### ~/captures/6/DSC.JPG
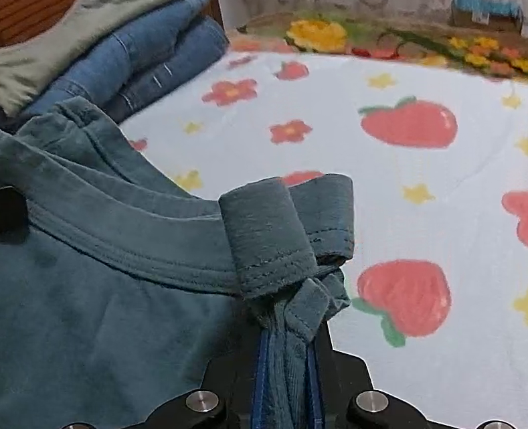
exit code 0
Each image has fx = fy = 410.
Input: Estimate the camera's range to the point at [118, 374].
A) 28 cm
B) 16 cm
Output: B
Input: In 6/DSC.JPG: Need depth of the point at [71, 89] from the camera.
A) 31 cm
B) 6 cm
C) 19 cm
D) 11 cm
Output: A
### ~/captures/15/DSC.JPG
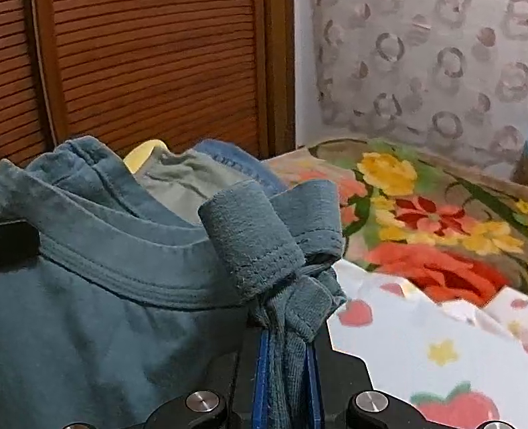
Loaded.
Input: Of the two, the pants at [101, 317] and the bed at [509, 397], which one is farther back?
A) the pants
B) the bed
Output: B
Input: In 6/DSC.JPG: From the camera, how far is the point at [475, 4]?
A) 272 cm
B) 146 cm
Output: B
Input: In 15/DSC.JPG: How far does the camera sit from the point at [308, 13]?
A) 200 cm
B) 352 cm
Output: A
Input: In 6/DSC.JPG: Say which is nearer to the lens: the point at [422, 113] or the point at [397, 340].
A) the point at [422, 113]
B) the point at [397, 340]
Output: B
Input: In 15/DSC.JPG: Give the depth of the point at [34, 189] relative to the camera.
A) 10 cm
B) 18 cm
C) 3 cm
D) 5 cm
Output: B
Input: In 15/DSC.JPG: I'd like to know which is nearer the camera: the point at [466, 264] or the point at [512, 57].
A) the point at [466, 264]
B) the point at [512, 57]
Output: A
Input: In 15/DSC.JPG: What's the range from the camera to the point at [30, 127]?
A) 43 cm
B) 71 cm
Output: B
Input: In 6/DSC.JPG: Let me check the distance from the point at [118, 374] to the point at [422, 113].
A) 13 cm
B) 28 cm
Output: B
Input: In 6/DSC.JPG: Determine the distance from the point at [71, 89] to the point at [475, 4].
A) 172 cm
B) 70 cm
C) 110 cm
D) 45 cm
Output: A
